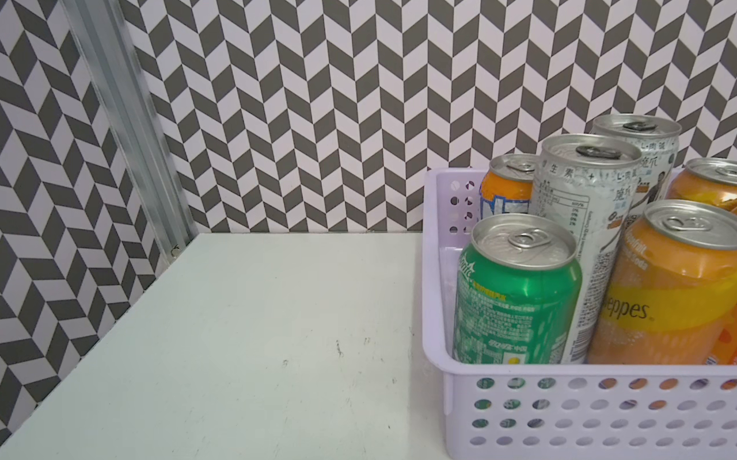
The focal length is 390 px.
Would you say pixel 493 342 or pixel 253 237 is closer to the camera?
pixel 493 342

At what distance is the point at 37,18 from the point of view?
0.361 metres

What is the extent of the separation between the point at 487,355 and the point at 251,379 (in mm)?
177

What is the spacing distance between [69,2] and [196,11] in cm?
9.8

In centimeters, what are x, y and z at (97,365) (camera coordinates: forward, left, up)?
(31.7, 20.8, -10.1)

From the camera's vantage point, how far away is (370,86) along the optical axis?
420 millimetres

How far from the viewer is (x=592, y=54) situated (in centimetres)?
38.4

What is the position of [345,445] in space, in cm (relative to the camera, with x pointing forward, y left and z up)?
(23.8, 1.4, -12.9)

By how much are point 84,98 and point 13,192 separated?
0.361 feet

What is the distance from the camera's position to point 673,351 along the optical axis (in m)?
0.209

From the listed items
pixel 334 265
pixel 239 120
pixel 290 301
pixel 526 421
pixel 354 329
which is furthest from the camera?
pixel 239 120

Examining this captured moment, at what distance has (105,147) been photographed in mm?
418

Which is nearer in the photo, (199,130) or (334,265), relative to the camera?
(334,265)

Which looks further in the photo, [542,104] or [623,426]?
[542,104]

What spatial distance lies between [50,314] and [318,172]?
0.898 feet

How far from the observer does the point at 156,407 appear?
0.912ft

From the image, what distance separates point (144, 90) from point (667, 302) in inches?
18.97

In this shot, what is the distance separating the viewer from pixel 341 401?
26.6 centimetres

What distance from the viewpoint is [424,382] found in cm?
27.4

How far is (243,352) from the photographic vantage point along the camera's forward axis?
315 millimetres

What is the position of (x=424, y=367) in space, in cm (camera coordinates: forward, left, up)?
(28.5, -4.4, -9.9)

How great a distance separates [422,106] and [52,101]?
33.0cm

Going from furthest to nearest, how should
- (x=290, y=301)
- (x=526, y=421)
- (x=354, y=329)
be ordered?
(x=290, y=301)
(x=354, y=329)
(x=526, y=421)
